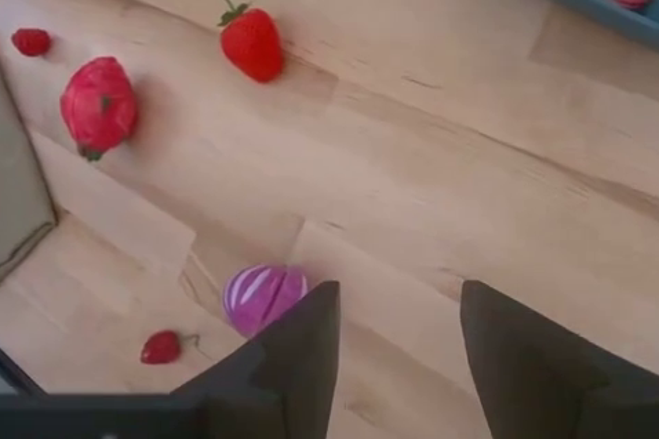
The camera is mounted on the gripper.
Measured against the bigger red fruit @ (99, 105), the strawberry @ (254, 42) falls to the right in the image.
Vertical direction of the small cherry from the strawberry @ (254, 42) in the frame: down
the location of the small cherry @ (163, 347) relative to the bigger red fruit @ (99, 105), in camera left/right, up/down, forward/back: 1.8 in right, 6.7 in down and 0.0 in back
